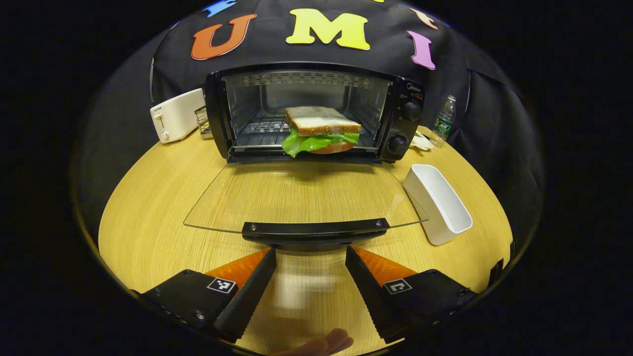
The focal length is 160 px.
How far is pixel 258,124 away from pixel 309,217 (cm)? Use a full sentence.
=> Going straight from pixel 258,124 to pixel 309,217 covers 26 cm.
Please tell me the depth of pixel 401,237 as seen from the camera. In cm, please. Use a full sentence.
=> The camera sees pixel 401,237 at a depth of 17 cm.
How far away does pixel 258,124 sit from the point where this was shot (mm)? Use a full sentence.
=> Seen from the camera, pixel 258,124 lies at a depth of 317 mm.
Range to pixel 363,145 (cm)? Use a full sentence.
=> From where the picture was taken, pixel 363,145 is about 25 cm away.
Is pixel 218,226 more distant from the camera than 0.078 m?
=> Yes
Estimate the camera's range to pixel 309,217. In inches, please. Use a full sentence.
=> The distance from the camera to pixel 309,217 is 8 in.
